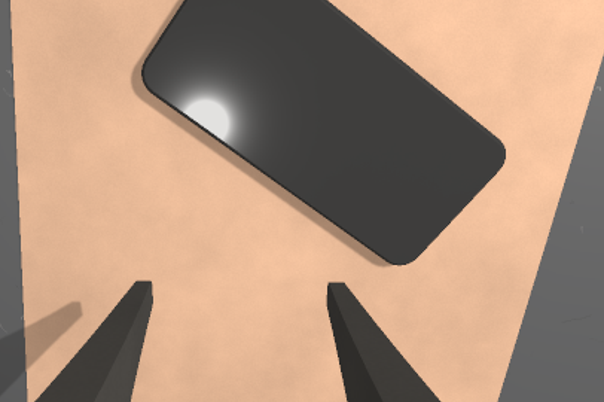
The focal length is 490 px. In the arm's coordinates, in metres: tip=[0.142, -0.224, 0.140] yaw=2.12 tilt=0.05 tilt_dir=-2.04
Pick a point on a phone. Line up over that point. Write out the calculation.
Phone: at (319, 104)
Spot straight below the gripper: (247, 170)
Offset right in the image ~ 0.032 m
Offset up in the image ~ 0.033 m
Image right, in the arm's axes = (cos(yaw), sin(yaw)) = (cos(2.12), sin(2.12)) = (-0.522, 0.853)
Image up, in the arm's axes = (-sin(yaw), cos(yaw)) = (-0.853, -0.522)
Move = offset right * image right + offset up * image up = 0.032 * (-0.522, 0.853) + 0.033 * (-0.853, -0.522) = (-0.045, 0.010) m
Goal = tip + move = (0.142, -0.224) + (-0.045, 0.010) = (0.097, -0.214) m
Length of the move = sqrt((-0.045)**2 + 0.010**2) = 0.046 m
Lined up already (within 0.02 m)? 0.046 >= 0.02, so no
